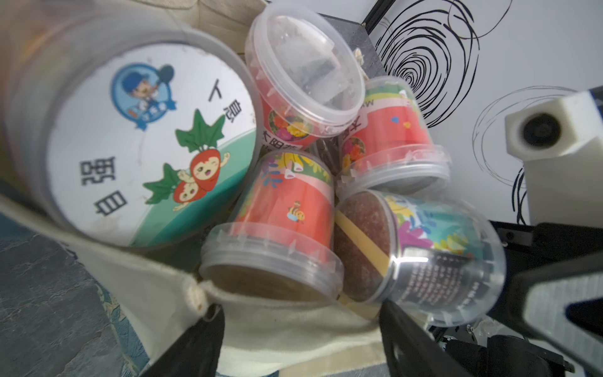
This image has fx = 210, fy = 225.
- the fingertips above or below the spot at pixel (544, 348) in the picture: Above.
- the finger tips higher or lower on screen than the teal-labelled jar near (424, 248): Lower.
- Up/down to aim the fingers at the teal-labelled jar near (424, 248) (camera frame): Up.
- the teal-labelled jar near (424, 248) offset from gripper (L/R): 55 mm to the right.
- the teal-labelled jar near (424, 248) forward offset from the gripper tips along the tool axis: 10 mm.
